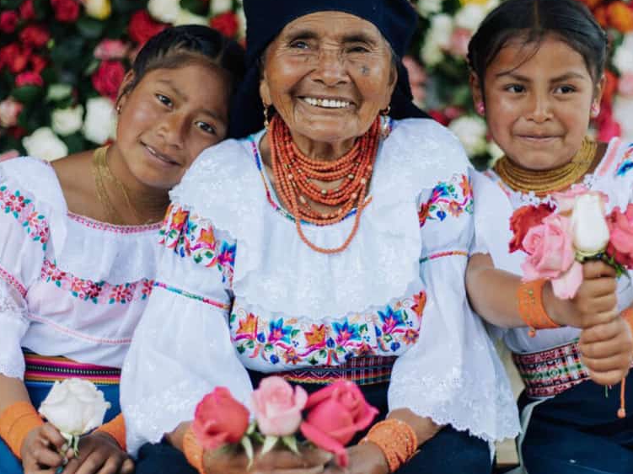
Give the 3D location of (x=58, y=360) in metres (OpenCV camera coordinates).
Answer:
(-0.77, 0.37, 3.02)

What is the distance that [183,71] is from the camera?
3.04 meters

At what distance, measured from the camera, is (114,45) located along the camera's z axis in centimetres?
370

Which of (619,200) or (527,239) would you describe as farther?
(619,200)

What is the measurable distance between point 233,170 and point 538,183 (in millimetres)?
925

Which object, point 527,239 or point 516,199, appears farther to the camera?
point 516,199

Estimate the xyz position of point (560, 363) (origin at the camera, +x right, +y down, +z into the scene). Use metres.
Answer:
(0.71, 0.37, 2.90)

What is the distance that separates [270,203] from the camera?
9.00ft

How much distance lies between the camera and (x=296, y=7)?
2668 mm

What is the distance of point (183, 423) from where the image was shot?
8.17ft

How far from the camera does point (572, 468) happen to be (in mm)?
2662

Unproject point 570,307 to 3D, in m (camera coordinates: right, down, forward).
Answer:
(0.59, 0.16, 2.30)

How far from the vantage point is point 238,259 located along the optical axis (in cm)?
263

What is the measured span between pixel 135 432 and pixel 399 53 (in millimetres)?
1252

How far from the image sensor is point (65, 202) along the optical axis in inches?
118

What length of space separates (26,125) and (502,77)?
1843mm

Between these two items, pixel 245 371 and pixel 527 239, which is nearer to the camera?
pixel 527 239

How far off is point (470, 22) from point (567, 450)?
1.66 meters

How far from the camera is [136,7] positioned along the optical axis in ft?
12.1

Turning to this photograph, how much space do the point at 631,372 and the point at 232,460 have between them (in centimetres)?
124

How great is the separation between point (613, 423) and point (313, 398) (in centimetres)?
113
